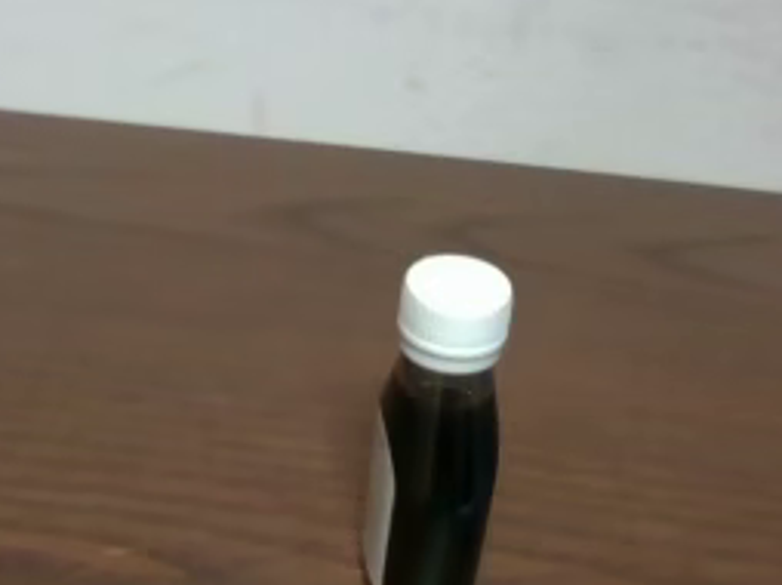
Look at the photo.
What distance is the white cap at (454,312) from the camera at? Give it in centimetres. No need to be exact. 26 cm or so.
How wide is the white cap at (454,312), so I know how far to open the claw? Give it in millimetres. It's about 28 mm across.
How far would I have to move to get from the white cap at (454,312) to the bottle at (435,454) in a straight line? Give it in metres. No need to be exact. 0.04 m
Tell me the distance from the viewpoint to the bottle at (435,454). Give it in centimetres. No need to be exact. I'd say 28 cm.
